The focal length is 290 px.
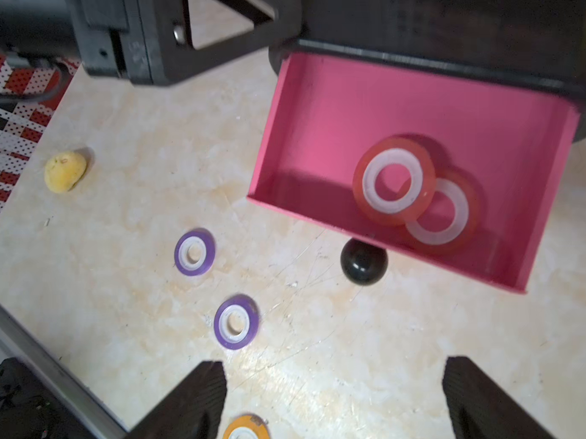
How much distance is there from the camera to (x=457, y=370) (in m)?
0.081

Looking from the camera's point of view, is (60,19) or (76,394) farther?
(76,394)

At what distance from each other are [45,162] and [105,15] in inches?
20.06

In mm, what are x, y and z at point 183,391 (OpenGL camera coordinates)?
(-30, -45, -85)

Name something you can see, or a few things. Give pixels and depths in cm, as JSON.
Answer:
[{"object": "open pink drawer", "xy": [317, 115], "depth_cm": 21.1}]

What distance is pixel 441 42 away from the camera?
0.487 feet

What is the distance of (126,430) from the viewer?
389mm

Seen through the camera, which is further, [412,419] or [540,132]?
[412,419]

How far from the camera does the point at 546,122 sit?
0.516 feet

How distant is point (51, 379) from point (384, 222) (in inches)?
19.98

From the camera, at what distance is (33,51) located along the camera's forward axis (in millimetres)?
166

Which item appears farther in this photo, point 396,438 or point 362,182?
point 396,438

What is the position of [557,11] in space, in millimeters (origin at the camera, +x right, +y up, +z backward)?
(141, 104, -135)

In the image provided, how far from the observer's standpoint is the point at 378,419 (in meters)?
0.284

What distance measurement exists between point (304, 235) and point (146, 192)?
0.822 feet

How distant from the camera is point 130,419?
38.6cm

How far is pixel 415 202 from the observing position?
0.176 m

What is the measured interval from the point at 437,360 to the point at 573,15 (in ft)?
0.902
